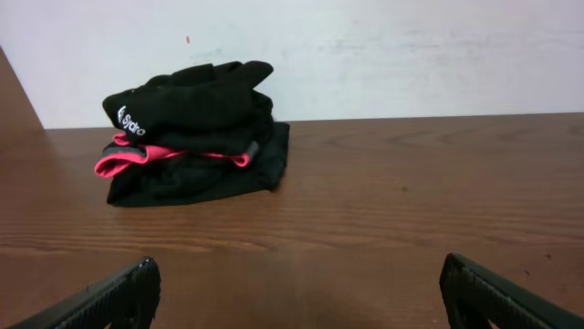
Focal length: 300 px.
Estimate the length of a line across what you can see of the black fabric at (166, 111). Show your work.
Physical size ~ 22.6 cm
Edges: (107, 114), (271, 107)
Size in the image = sqrt((271 - 107)**2 + (114 - 107)**2) = 164 px
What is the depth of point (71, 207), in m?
0.396
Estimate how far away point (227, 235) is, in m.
0.343
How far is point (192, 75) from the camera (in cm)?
44.6
